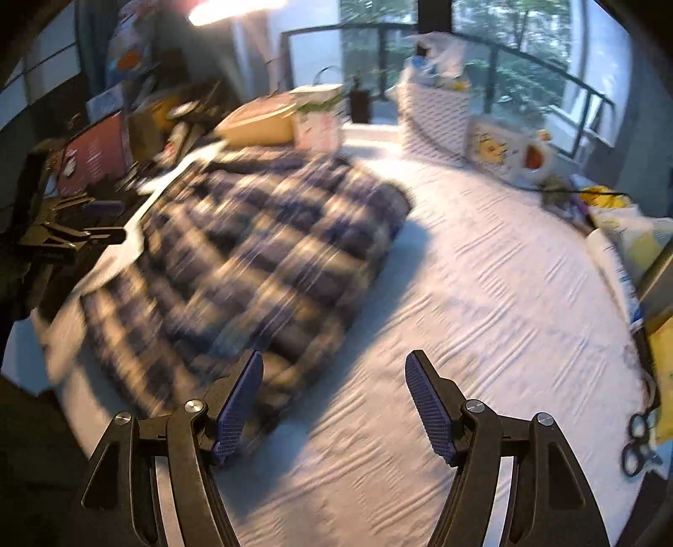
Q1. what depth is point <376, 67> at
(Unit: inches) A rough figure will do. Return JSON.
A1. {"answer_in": 56}

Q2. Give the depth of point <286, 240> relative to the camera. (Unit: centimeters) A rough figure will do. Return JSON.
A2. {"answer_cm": 18}

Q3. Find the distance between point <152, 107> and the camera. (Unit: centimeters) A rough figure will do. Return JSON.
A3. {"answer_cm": 34}

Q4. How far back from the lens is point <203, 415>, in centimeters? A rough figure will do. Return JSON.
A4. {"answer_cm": 7}

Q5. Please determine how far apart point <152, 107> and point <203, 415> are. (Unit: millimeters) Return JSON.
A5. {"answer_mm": 602}

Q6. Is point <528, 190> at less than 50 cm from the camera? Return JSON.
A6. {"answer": true}

